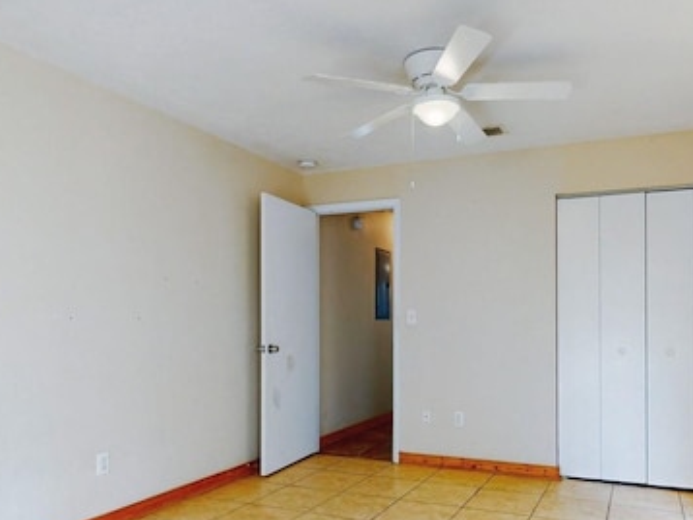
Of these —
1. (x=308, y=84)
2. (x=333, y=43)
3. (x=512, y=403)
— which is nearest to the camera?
(x=333, y=43)

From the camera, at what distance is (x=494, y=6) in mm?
2104

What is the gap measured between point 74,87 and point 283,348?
6.79ft

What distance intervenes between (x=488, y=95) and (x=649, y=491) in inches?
108

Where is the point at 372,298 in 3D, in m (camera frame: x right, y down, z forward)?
(0.34, 0.46, 5.78)

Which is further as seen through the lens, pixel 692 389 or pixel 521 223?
pixel 521 223

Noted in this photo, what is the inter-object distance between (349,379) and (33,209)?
3.12m

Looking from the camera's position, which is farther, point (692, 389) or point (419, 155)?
point (419, 155)

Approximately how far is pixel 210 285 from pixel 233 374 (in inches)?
26.8

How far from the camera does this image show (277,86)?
3018 mm

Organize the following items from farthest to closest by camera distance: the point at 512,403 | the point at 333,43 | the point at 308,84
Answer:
the point at 512,403 > the point at 308,84 > the point at 333,43

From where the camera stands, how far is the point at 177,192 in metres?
3.61

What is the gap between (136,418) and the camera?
126 inches

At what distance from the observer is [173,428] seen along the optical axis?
341cm

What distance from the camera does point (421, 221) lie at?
4.15 meters

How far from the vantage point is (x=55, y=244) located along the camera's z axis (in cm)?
293

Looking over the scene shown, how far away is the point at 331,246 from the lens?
17.0 feet

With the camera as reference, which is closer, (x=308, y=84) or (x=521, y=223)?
(x=308, y=84)

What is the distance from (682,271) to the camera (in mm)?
3137

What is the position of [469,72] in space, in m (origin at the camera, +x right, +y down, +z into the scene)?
(0.64, -0.92, 2.63)

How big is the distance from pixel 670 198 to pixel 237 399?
3382mm

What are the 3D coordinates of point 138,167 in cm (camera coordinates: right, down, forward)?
(-117, -51, 339)

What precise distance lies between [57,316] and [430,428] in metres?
2.58
